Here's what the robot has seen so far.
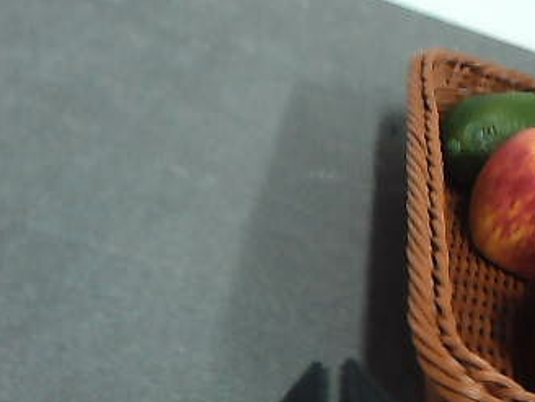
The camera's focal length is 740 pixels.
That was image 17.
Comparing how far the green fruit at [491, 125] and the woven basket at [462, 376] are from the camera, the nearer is the woven basket.
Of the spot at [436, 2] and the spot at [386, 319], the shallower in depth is the spot at [386, 319].
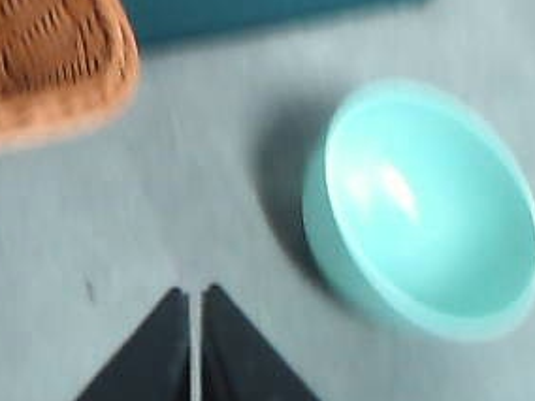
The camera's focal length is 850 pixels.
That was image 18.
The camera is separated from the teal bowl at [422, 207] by 47.7 centimetres.
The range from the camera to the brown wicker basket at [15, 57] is 36.6 centimetres.
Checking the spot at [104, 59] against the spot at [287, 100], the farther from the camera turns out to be the spot at [287, 100].
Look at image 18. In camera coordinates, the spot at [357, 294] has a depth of 39.8 centimetres.
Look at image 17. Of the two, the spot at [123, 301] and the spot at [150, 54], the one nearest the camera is the spot at [123, 301].
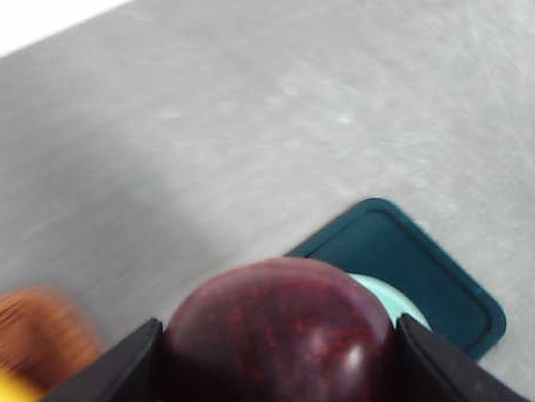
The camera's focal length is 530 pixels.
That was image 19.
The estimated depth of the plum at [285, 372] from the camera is 9.3 centimetres.
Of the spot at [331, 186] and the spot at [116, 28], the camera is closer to the spot at [331, 186].
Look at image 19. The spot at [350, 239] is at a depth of 47.1 centimetres.
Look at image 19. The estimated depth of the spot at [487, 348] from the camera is 42.3 centimetres.
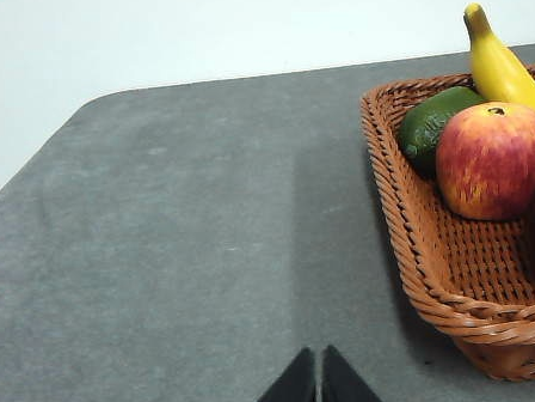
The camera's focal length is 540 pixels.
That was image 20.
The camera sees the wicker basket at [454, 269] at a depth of 30.4 centimetres.
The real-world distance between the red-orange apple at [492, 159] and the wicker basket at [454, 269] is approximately 6.8 centimetres.
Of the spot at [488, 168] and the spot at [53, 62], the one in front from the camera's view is the spot at [488, 168].
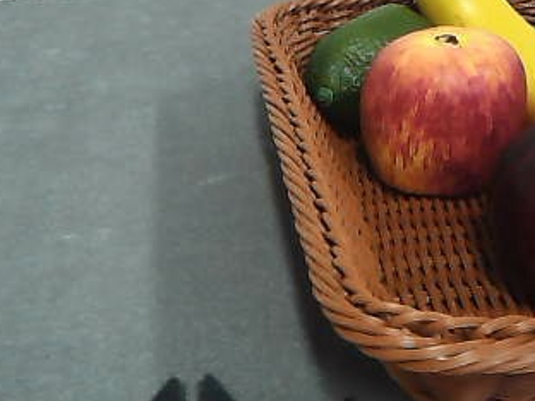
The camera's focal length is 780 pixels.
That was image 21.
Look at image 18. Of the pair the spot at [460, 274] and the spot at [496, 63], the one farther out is the spot at [496, 63].
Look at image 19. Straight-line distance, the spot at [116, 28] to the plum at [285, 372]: 57.8 centimetres.
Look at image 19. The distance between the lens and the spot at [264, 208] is 48.6 centimetres.
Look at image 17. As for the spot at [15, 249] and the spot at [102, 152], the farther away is the spot at [102, 152].
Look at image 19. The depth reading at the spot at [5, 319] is 36.5 centimetres.
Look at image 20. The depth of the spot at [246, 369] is 28.0 centimetres.
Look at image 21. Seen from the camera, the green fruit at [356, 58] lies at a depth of 38.5 centimetres.
